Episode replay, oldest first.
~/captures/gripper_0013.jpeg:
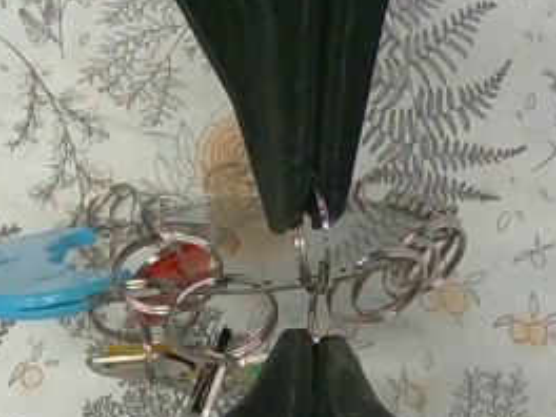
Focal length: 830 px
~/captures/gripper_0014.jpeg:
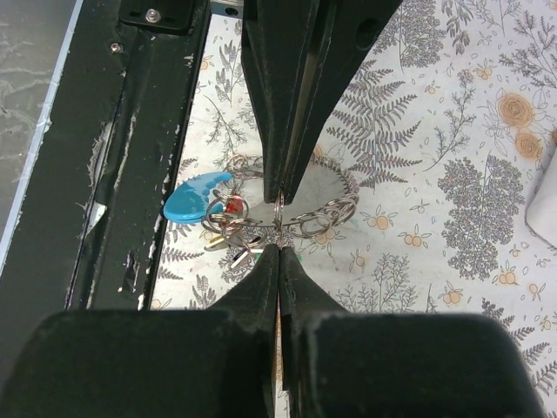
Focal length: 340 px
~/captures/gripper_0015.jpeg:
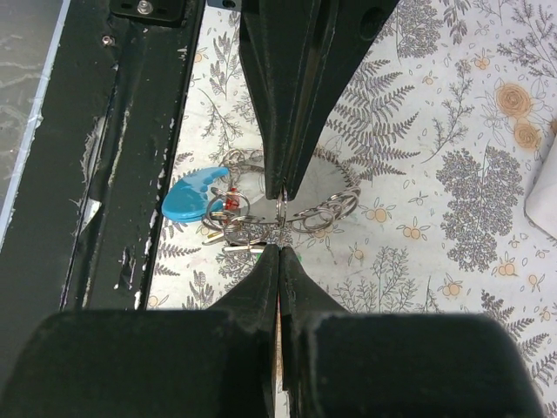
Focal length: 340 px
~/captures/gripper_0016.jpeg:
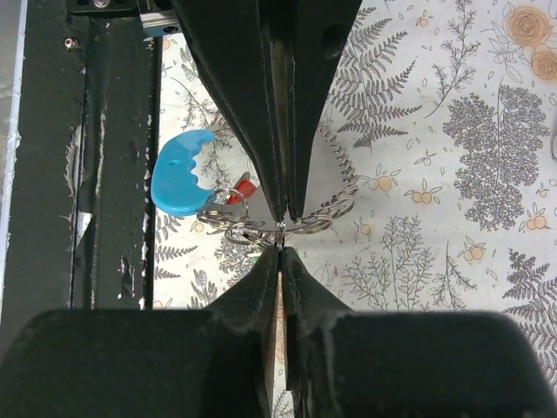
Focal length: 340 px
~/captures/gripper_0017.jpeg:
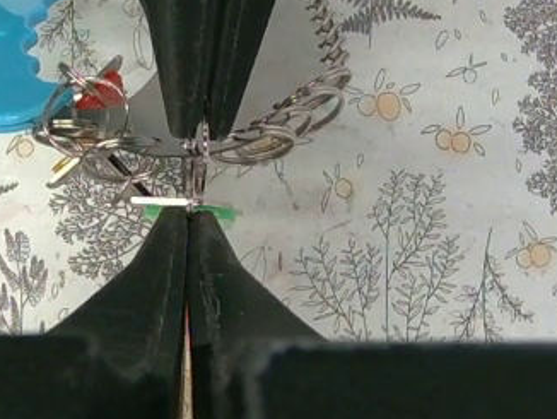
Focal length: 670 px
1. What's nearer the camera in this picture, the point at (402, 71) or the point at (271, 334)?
the point at (271, 334)
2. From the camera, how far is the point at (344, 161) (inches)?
11.8 inches
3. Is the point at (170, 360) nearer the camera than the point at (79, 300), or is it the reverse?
the point at (170, 360)
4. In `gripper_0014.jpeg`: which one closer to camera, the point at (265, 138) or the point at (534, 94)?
the point at (265, 138)
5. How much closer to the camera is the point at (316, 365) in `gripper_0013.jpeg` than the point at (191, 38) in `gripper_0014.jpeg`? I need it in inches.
8.6 inches
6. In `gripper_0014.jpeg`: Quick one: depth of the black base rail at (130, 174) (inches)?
12.2 inches
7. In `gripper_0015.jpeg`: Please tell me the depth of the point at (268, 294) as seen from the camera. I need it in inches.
3.6 inches
